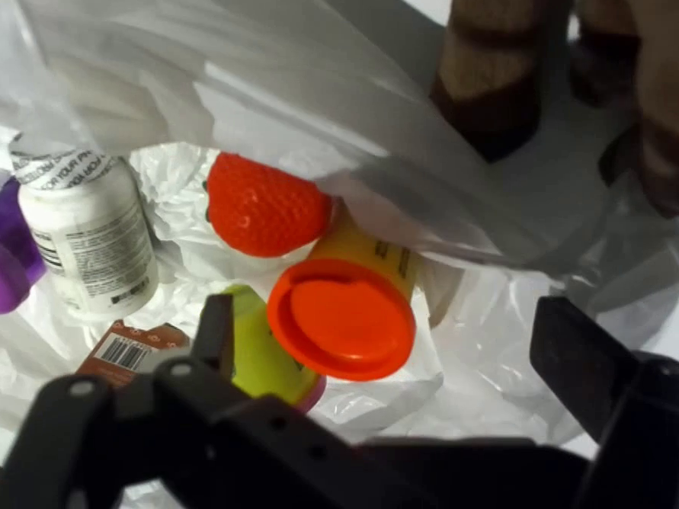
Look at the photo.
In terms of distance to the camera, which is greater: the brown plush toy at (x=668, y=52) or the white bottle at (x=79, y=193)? The white bottle is further.
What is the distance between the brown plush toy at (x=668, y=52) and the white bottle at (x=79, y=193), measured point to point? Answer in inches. 7.4 inches or so.
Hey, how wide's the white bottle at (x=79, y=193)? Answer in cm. Looks like 4.4 centimetres.
